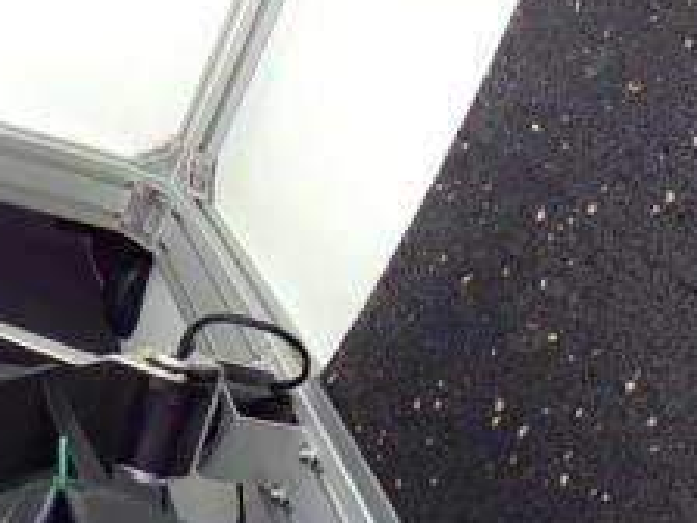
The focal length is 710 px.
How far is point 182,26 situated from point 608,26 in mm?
500

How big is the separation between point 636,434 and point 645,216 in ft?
0.340

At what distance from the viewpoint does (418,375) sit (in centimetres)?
44.5

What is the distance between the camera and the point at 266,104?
2.343 feet

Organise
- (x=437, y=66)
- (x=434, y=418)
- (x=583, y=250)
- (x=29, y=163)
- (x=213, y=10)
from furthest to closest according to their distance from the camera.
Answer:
(x=213, y=10) > (x=29, y=163) > (x=437, y=66) > (x=434, y=418) > (x=583, y=250)

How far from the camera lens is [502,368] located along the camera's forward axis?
1.297 feet

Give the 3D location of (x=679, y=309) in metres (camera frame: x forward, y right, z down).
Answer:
(0.317, 0.165, 0.019)

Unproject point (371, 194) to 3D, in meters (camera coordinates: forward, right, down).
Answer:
(0.546, 0.019, -0.050)

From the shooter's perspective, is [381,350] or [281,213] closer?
[381,350]

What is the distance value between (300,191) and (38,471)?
0.481m

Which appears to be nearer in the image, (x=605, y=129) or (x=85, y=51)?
(x=605, y=129)

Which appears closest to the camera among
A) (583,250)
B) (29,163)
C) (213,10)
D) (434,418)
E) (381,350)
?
(583,250)

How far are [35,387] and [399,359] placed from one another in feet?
1.051

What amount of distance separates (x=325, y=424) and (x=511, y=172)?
20.6 centimetres

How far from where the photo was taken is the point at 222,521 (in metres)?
0.589

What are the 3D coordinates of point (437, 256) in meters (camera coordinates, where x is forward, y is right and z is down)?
(0.458, 0.058, -0.003)

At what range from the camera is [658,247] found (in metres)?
0.333

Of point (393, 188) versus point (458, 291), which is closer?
point (458, 291)

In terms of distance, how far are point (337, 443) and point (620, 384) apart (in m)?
0.204

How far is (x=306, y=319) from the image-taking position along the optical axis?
22.60 inches

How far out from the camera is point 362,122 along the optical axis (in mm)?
574

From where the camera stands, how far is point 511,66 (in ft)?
1.435

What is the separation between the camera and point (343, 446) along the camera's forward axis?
1.524ft
